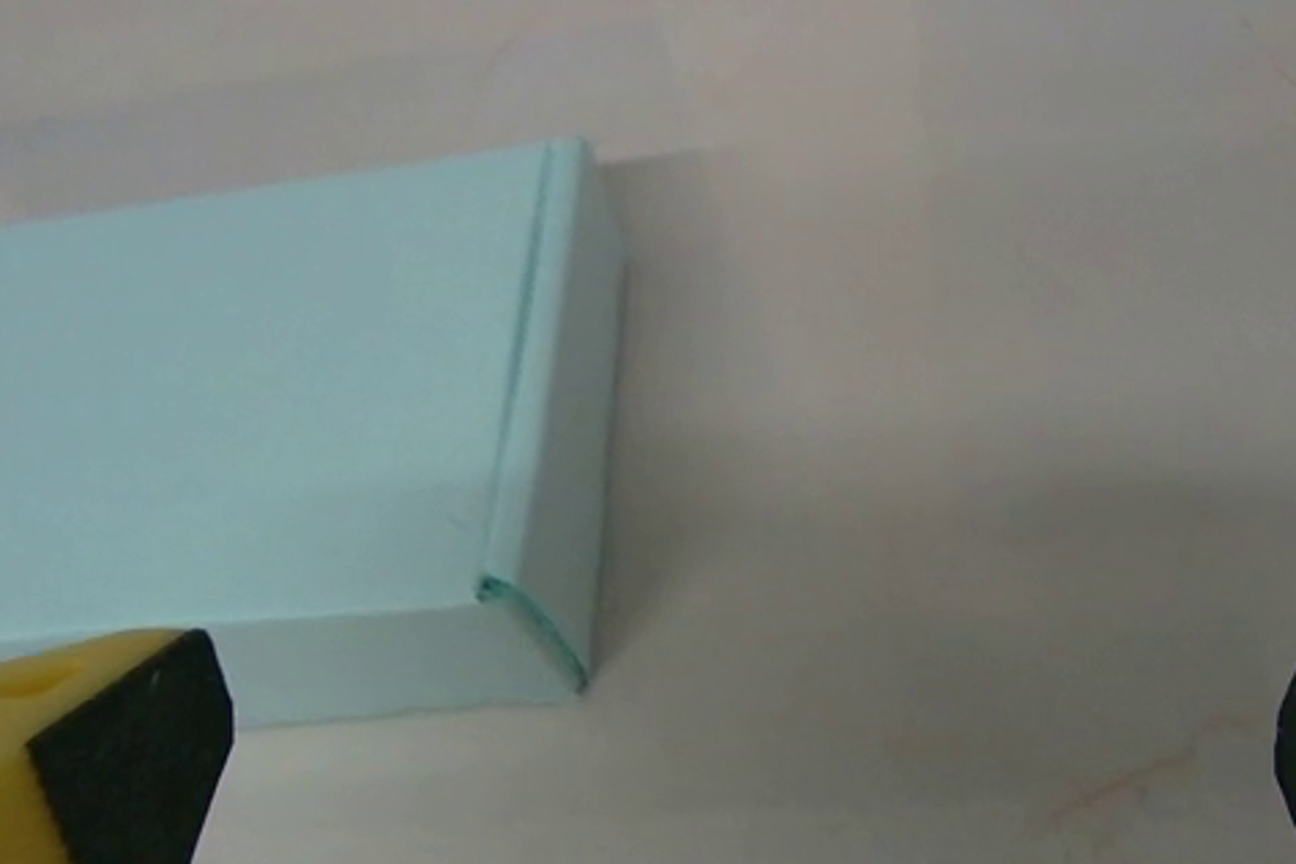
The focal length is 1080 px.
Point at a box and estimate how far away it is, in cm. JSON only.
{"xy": [288, 416], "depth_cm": 18.8}
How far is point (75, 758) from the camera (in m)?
0.076
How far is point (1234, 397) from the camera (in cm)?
20.2
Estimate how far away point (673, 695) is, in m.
0.186
